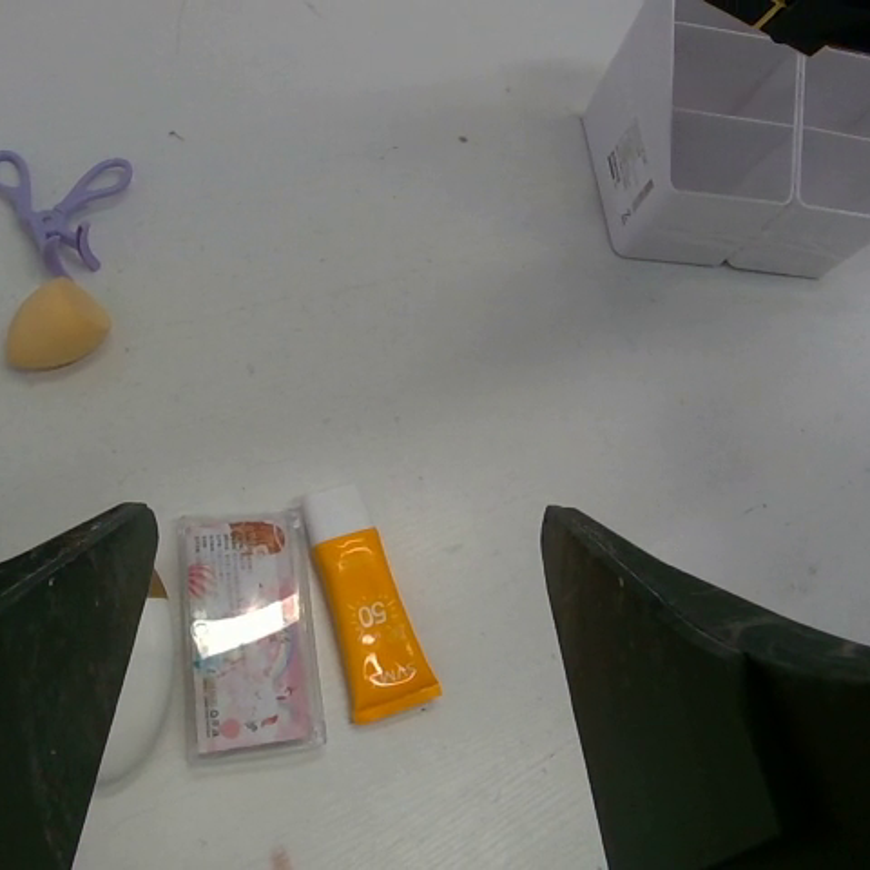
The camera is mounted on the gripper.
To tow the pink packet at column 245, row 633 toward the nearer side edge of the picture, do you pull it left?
Yes.
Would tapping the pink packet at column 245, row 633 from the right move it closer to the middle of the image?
No.
